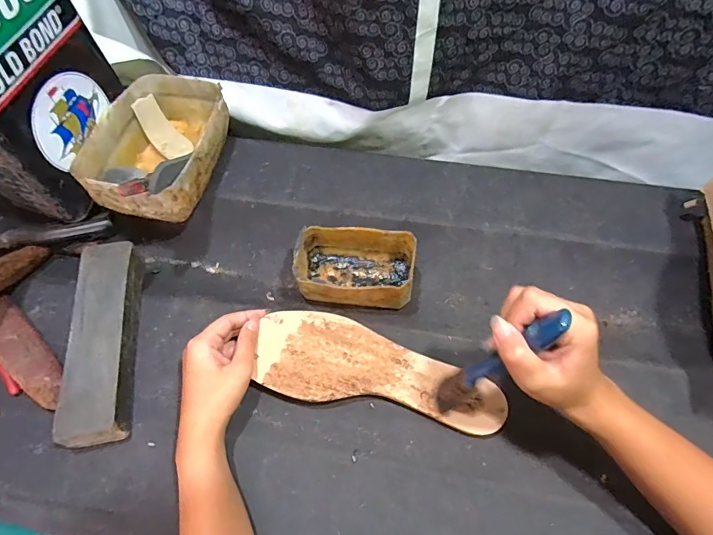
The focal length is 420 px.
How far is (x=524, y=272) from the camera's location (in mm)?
481

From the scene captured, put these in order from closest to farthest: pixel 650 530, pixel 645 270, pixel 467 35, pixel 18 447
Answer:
1. pixel 650 530
2. pixel 18 447
3. pixel 645 270
4. pixel 467 35

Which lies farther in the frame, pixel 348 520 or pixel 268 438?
pixel 268 438

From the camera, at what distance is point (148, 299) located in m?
0.455

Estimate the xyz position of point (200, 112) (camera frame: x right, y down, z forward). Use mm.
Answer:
(-203, -202, 553)

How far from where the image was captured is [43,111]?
1.369 ft

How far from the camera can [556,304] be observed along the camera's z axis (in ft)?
0.872

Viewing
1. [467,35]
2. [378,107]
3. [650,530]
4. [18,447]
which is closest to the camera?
[650,530]

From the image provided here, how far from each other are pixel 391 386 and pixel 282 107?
51.2cm

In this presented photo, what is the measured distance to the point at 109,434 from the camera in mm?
360

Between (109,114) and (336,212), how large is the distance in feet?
0.936

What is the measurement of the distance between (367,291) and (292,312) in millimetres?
80

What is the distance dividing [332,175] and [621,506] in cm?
44.6

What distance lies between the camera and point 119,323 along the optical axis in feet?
1.328

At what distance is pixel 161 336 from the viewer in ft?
1.411

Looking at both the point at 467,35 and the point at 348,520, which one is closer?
the point at 348,520

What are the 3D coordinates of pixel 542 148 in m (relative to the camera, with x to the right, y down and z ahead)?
(0.327, -0.210, 0.744)

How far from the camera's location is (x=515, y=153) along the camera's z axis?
29.89 inches

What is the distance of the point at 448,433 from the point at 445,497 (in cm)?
5.2

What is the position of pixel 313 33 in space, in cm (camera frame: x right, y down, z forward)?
(-6.1, -33.1, 59.8)

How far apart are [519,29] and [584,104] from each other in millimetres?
165

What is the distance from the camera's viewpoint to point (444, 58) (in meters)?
0.612
